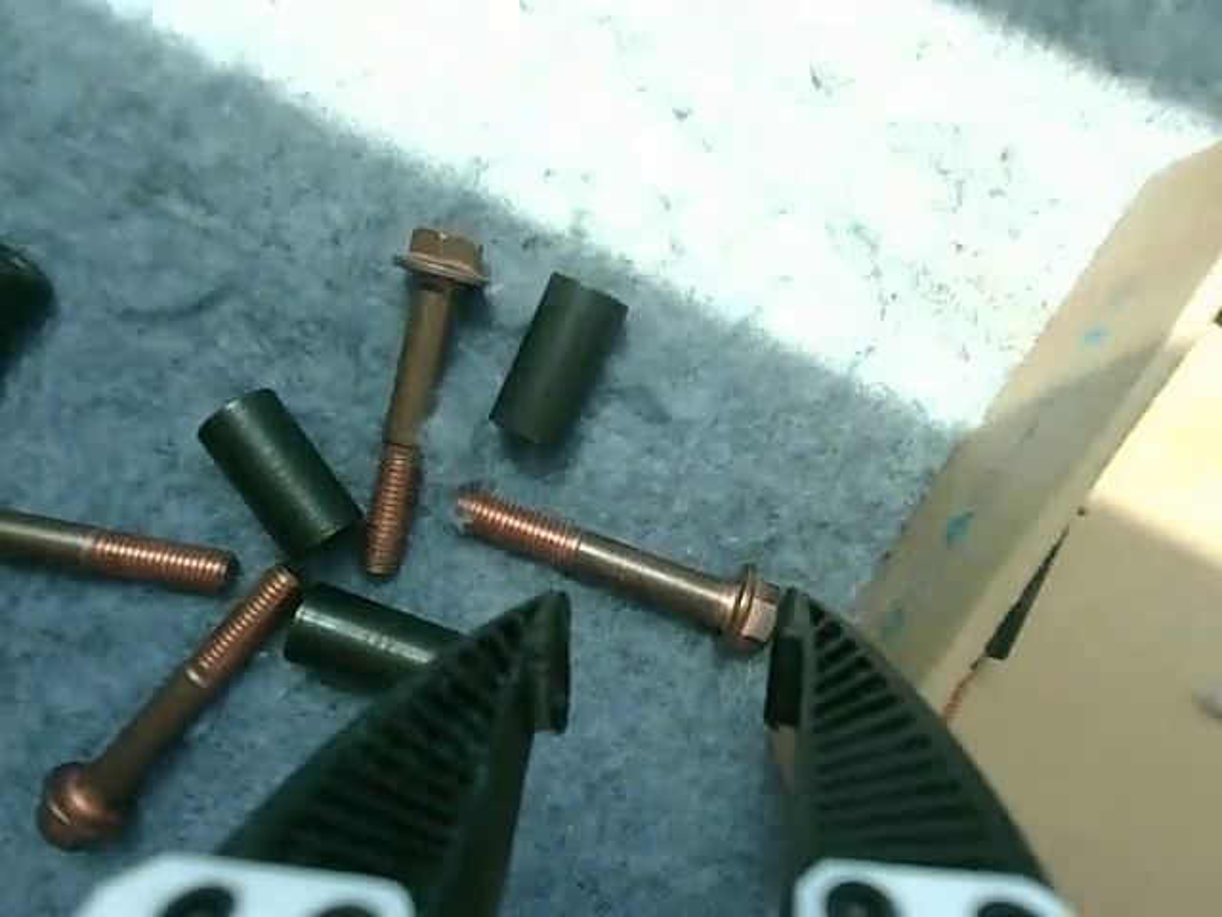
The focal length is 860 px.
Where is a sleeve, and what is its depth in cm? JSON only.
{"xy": [558, 356], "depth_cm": 17.7}
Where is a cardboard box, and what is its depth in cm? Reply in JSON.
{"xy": [1070, 480], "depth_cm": 14.4}
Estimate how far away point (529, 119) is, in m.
0.189
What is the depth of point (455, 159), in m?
0.189
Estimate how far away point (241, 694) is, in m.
0.195
